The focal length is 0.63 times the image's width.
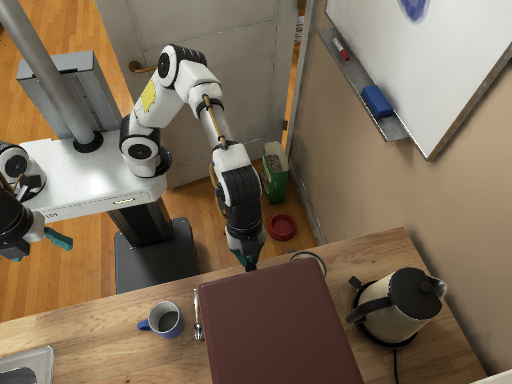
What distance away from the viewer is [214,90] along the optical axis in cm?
61.6

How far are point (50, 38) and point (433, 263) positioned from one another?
3.715m

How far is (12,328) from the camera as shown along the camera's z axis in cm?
88.4

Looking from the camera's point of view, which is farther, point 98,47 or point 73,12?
point 73,12

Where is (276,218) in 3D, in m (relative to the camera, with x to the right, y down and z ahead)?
(0.131, 0.169, 2.081)

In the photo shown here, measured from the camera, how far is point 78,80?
883mm

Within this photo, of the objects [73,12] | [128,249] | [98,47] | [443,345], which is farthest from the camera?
[73,12]

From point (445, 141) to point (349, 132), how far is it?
55.2 centimetres

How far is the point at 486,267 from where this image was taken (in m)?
0.811

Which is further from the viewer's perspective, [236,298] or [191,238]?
[191,238]

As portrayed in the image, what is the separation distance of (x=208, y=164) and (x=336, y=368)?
1817 mm

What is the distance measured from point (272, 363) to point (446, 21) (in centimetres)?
82.2

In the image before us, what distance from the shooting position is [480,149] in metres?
0.758

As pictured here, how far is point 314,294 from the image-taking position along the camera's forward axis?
1.712 feet

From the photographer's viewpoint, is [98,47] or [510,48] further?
[98,47]

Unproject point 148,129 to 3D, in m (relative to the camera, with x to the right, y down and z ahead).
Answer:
(-0.270, -0.157, 0.821)

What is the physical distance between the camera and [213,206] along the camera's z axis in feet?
7.077

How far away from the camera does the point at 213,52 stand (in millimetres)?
1536

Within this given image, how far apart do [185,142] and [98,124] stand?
0.920 metres

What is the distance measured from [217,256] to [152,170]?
1.131 metres

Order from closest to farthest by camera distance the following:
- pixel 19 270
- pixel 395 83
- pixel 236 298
1. pixel 236 298
2. pixel 395 83
3. pixel 19 270

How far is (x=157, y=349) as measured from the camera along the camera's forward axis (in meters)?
0.863

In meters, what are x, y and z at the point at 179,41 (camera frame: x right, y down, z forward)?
(-0.335, -0.658, 1.429)
